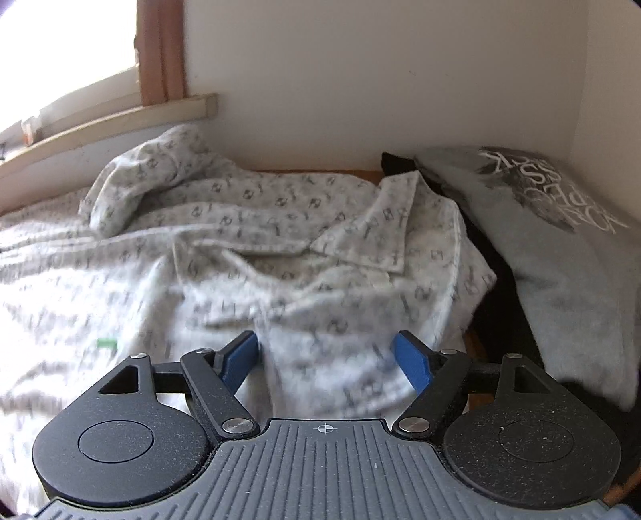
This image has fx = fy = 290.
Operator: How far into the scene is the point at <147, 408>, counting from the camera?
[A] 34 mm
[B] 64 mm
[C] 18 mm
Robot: [B]
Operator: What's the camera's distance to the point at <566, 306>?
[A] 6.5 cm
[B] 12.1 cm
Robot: [B]
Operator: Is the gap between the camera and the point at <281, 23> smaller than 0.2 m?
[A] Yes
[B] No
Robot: [B]
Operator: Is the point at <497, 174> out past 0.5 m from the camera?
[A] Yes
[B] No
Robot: [B]
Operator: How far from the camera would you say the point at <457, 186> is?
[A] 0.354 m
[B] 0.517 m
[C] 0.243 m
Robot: [C]
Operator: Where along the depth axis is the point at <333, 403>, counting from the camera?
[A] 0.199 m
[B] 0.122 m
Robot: [B]
